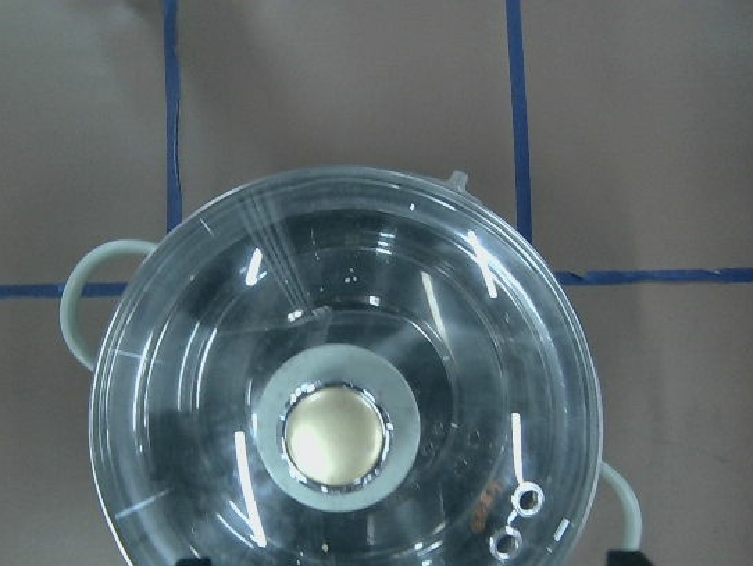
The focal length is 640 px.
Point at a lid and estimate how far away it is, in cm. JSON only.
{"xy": [346, 406], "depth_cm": 24.5}
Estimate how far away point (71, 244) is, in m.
0.445
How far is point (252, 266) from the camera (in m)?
0.338
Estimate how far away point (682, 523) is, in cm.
43.3
